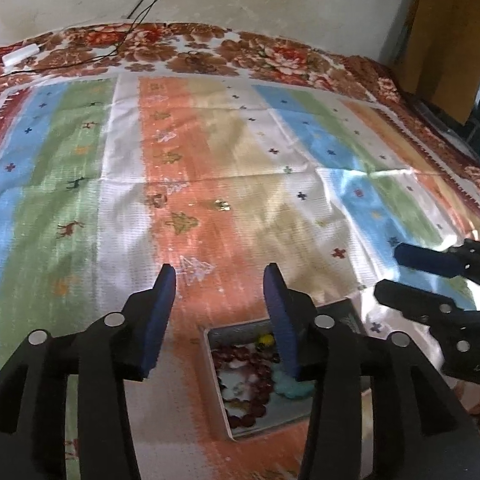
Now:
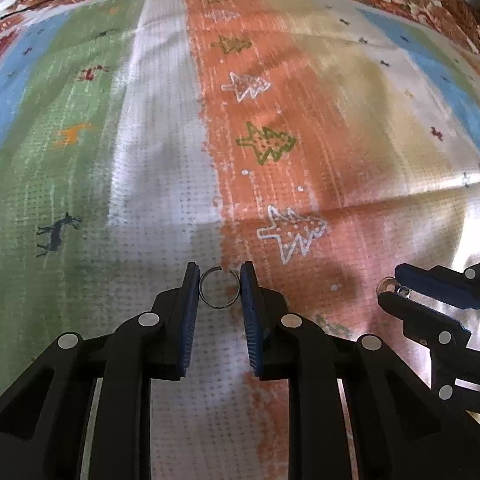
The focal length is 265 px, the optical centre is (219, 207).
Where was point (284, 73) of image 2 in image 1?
[184, 129]
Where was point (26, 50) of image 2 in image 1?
[42, 104]
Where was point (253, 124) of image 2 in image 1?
[163, 151]
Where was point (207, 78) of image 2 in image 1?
[145, 131]
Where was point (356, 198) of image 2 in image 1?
[206, 176]
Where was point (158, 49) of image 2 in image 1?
[123, 116]
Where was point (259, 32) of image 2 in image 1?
[176, 108]
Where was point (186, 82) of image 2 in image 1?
[135, 133]
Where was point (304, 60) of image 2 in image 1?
[197, 122]
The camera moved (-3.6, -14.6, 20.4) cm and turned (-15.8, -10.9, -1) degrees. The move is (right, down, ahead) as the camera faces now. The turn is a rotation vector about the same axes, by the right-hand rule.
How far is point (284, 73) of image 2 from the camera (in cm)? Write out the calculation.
In image 1: (184, 129)
Lens distortion: too large to triangulate
Depth by eye ≈ 21.4 cm
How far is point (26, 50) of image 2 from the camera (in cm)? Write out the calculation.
In image 1: (42, 104)
Lens distortion: too large to triangulate
Depth by eye ≈ 24.4 cm
